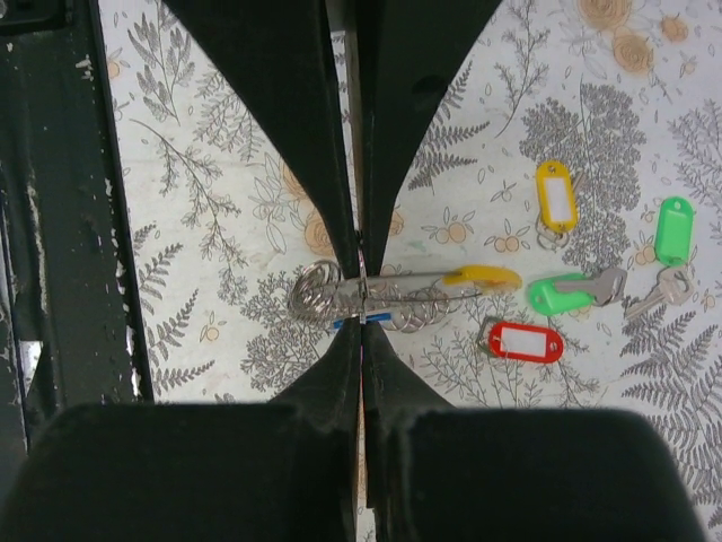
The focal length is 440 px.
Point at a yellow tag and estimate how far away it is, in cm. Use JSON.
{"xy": [555, 191], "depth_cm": 28.2}
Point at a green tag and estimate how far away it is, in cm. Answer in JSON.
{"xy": [672, 242], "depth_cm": 28.7}
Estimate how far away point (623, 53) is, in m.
0.302
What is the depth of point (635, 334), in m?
0.283
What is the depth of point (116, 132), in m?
0.264
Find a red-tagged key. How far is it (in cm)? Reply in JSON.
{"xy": [514, 341], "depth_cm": 27.0}
